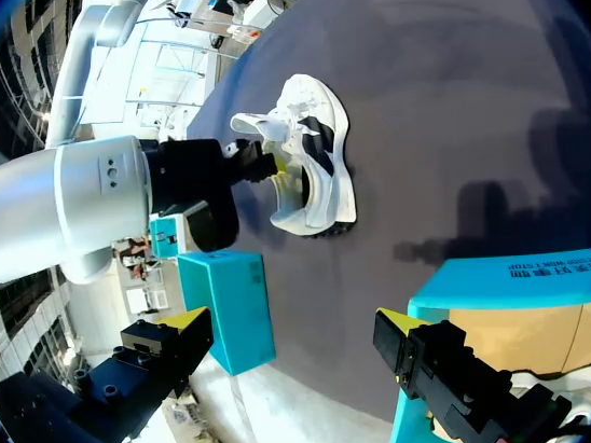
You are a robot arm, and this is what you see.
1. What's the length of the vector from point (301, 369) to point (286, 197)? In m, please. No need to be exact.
0.41m
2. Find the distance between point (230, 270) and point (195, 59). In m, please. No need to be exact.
Roughly 3.63m.
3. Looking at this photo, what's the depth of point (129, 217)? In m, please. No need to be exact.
I'd say 0.15m.
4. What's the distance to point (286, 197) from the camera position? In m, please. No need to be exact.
0.35m, roughly.
